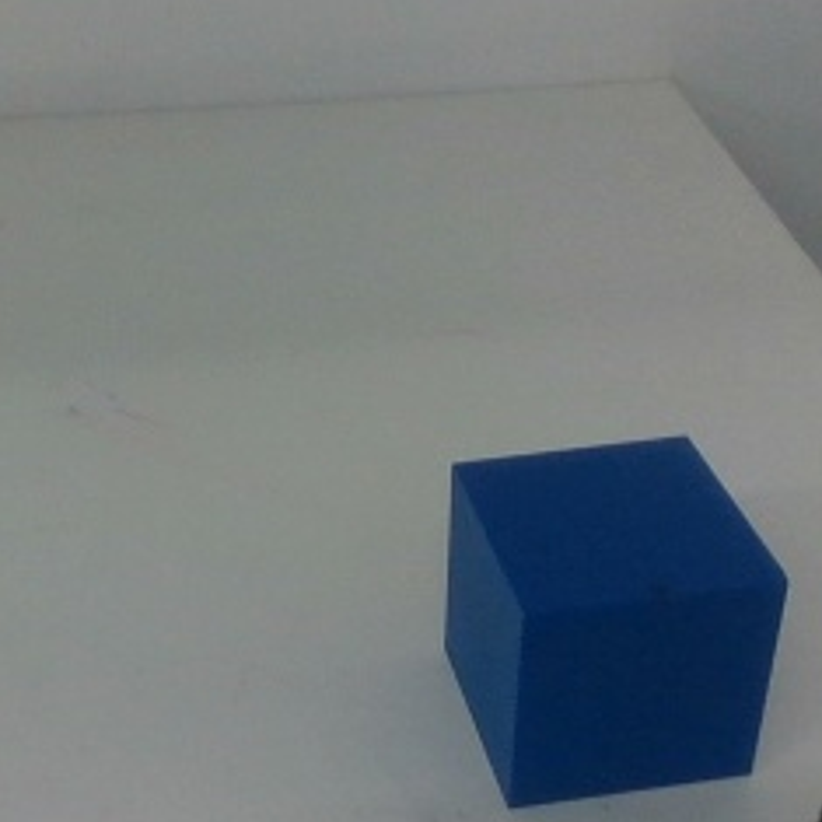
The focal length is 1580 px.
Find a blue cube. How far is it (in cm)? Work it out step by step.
Pixel: (610, 571)
Edges: (596, 450), (636, 787)
Span in the image = sqrt((636 - 596)^2 + (787 - 450)^2) = 339 px
Physical span ≈ 6.8 cm
Depth = focal length * physical span / span in the image = 1580 * 6.8 / 339 = 31.7 cm
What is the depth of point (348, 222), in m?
0.536
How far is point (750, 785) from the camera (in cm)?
31.9
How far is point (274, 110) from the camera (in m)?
0.623
